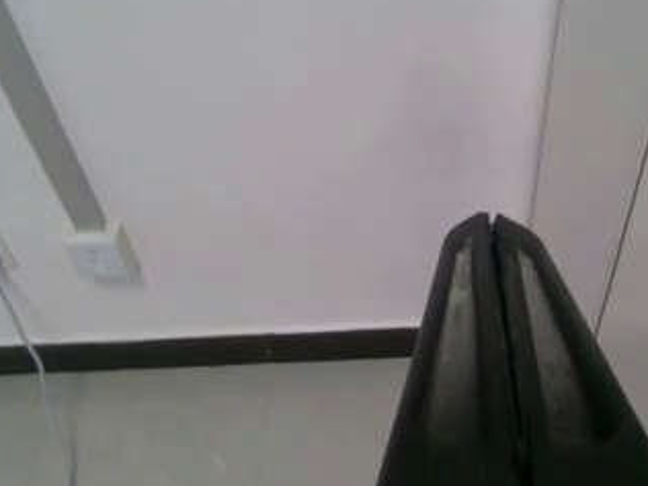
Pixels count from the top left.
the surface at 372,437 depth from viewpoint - 859 mm
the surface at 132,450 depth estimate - 887 mm
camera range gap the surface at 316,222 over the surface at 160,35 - 137 mm
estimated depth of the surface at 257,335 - 906 mm
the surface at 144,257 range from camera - 826 mm
